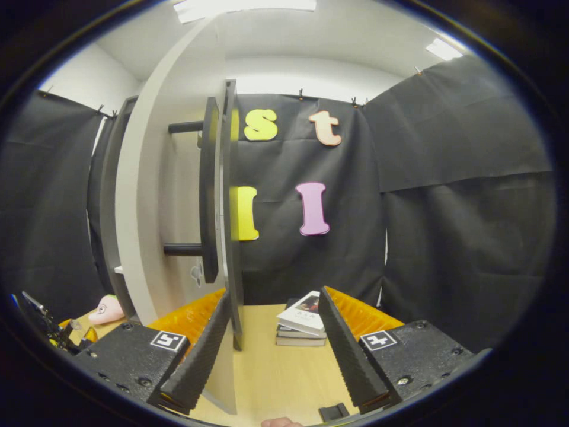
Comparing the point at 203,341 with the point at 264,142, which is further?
the point at 264,142

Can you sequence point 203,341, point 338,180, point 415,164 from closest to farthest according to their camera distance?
1. point 203,341
2. point 415,164
3. point 338,180

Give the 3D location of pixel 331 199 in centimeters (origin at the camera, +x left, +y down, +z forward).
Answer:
(-26.8, -9.1, 106.3)

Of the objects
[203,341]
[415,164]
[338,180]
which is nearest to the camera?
[203,341]

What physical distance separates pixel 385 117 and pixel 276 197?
89.2 cm

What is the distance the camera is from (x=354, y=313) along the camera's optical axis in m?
0.102

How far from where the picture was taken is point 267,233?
3.463 feet

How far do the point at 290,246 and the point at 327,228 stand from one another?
0.240 meters

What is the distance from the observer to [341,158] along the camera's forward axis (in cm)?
107.1

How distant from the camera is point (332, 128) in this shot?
1.106 metres

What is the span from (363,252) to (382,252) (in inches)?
5.06

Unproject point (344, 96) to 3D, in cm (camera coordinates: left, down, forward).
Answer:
(-46.6, -99.9, 113.5)

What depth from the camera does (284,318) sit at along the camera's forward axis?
55.6 cm

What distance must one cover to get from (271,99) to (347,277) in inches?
55.43

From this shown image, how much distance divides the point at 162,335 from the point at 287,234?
100.6 cm

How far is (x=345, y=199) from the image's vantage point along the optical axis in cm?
106.1

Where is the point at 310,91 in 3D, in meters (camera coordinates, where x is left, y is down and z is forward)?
(-0.214, -1.039, 1.138)

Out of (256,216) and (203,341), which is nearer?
(203,341)

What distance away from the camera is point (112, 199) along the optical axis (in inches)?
21.27

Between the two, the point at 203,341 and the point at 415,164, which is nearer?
the point at 203,341

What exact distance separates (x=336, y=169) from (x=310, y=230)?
17.15 inches

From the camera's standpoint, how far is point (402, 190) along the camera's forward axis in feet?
2.916

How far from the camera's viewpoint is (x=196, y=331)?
0.077m
